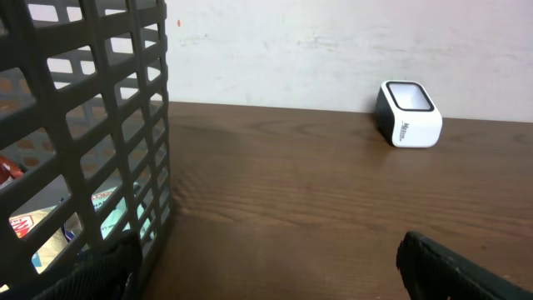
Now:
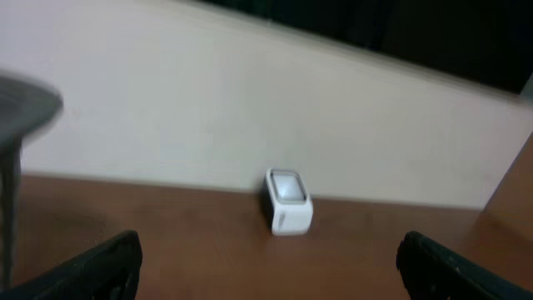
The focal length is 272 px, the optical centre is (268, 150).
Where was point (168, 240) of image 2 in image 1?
[284, 148]
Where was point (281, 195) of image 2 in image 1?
[402, 103]
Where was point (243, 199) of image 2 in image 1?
[355, 118]
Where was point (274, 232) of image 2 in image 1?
[394, 143]
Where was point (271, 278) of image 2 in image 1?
[396, 182]
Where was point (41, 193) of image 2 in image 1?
[175, 115]
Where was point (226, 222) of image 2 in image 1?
[339, 136]
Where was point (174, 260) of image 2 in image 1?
[292, 162]
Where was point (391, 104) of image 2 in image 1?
out of view
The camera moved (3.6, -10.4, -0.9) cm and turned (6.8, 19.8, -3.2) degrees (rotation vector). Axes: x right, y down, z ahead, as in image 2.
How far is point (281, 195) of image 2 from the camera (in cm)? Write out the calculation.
Same point in image 1: (402, 103)
Lens distortion: small
Without the rotation = (402, 103) rotated by (-6.8, -19.8, 3.2) degrees = (299, 143)
Shift in y = 143 - 195 = -52 px
Pixels from centre = 143 - 150 = -7 px
Depth = (focal length * move down - pixels from centre * move ahead) / shift = (272 * (-10.4) - (-7) * (-0.9)) / (-52) = (-2828.8 - 6.3) / (-52) = -2835.1 / (-52) = 54.5 cm
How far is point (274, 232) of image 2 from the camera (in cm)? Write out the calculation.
Same point in image 1: (394, 143)
Lens distortion: small
Without the rotation = (394, 143) rotated by (-6.8, -19.8, 3.2) degrees = (292, 179)
Shift in y = 179 - 232 = -53 px
Pixels from centre = 179 - 150 = 29 px
Depth = (focal length * move down - pixels from centre * move ahead) / shift = (272 * (-10.4) - 29 * (-0.9)) / (-53) = (-2828.8 - (-26.1)) / (-53) = -2802.7 / (-53) = 52.9 cm
